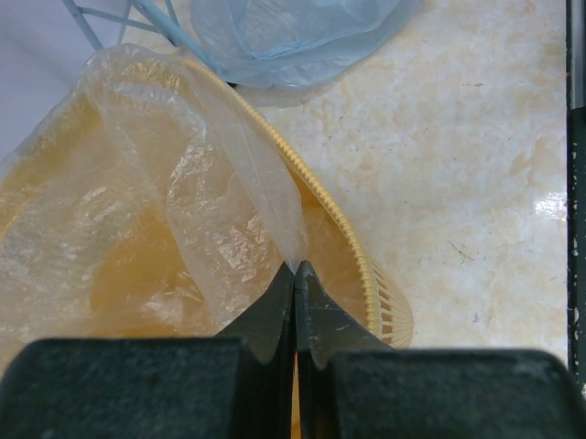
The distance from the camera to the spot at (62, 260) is 27.2 cm.
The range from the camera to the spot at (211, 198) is 18.5 cm.
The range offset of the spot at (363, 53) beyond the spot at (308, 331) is 42.6 cm.
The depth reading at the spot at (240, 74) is 54.4 cm.
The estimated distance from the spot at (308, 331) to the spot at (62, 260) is 24.8 cm.
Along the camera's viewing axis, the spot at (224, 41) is 52.3 cm out.
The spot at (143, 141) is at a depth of 21.7 cm.
